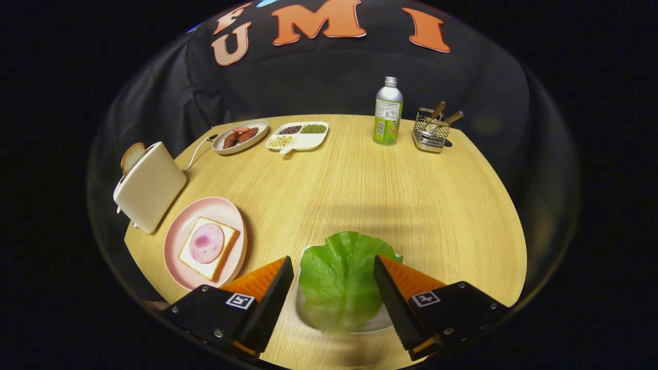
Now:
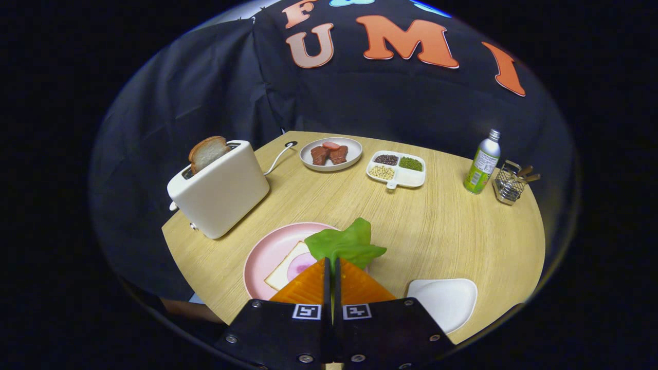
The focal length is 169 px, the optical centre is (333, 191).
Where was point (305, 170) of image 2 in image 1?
[217, 157]
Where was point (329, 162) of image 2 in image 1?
[237, 145]
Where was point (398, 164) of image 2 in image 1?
[299, 132]
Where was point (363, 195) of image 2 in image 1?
[261, 165]
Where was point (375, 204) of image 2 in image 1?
[270, 171]
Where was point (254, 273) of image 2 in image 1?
[173, 253]
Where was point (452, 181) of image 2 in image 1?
[359, 138]
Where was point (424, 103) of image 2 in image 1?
[331, 72]
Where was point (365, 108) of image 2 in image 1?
[277, 89]
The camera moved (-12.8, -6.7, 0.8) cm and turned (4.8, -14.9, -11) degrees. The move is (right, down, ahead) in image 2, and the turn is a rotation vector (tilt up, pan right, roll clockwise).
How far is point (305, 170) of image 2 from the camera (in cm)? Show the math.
Same point in image 1: (217, 157)
Lens distortion: too large to triangulate
Estimated depth ≈ 50.2 cm
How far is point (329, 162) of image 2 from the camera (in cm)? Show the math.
Same point in image 1: (237, 145)
Lens distortion: too large to triangulate
Estimated depth ≈ 50.9 cm
